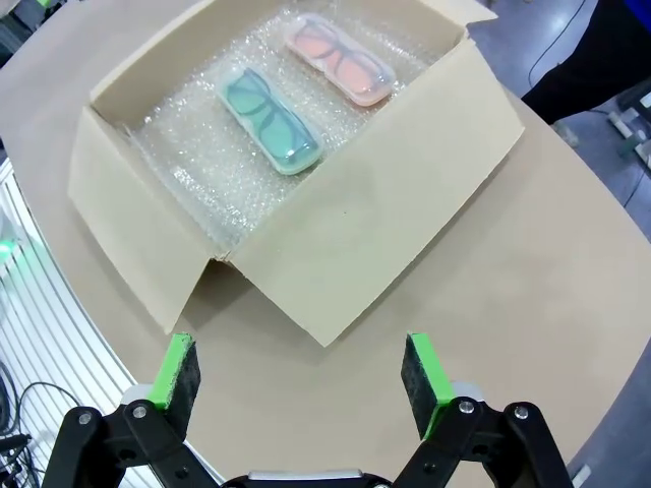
Could you tell me how far apart the spot at pixel x=557, y=54 and the spot at pixel x=283, y=264 really are (inches)? No need to be exact. Don't use digits.
Seventy-six inches
In this photo, does the spot at pixel x=291, y=156 lie less than 30 inches from the point the shot was taken from? (yes/no)
Yes
Which is closest to the camera between the spot at pixel x=557, y=54 and the spot at pixel x=534, y=343?
The spot at pixel x=534, y=343
Please give distance of the spot at pixel x=42, y=212 from the spot at pixel x=534, y=343. Measure in inches. No need to be exact. Don't use digits.
Twenty-six inches
Say how far the spot at pixel x=528, y=360 is from the spot at pixel x=291, y=156. Measure in inches. No need to be exact. Don't use digits.
Fourteen inches
What's the distance to the spot at pixel x=545, y=149 from the camera position (inches)? No need to be exact. Don't use digits.
Sixteen inches
